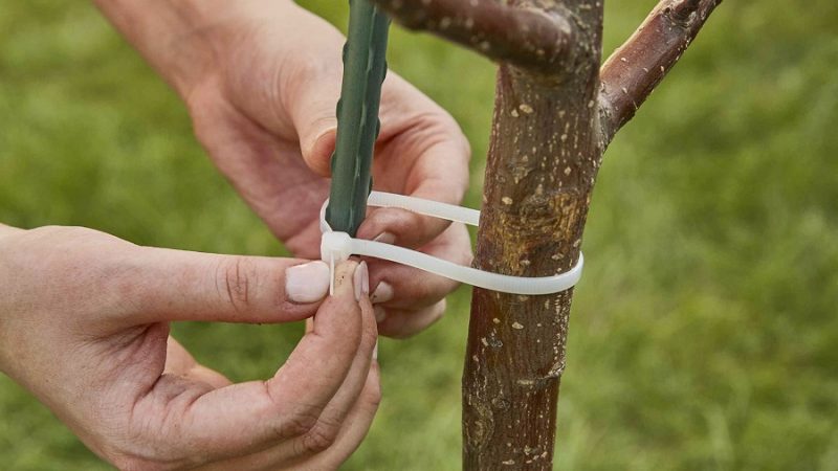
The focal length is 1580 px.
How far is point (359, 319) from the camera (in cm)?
57.5
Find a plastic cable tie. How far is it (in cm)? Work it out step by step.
Position in the image: (429, 263)
Opposite edges: (321, 225), (578, 282)
Apparent size = sqrt((578 - 321)**2 + (282 - 225)**2) = 263 px
Real size ~ 9.5 cm
Depth = focal length * real size / apparent size = 1580 * 9.5 / 263 = 57.1 cm
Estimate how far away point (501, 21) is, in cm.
44.7
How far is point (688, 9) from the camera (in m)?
0.581
